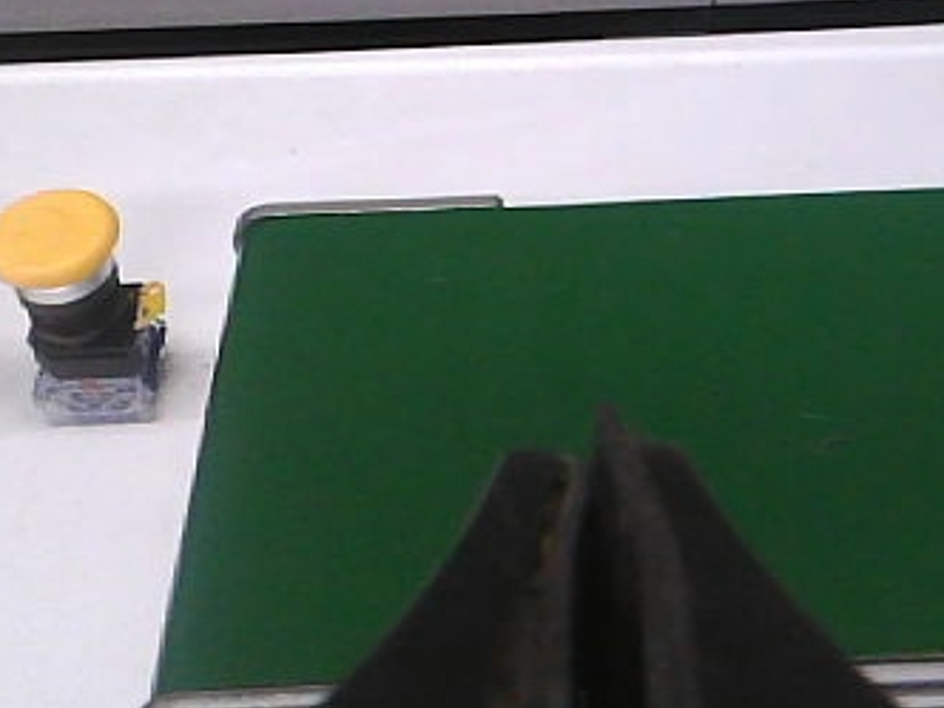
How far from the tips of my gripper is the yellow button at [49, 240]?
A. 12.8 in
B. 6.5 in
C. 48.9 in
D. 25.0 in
A. 12.8 in
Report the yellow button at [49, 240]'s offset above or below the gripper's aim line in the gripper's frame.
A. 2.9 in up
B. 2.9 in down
B. 2.9 in down
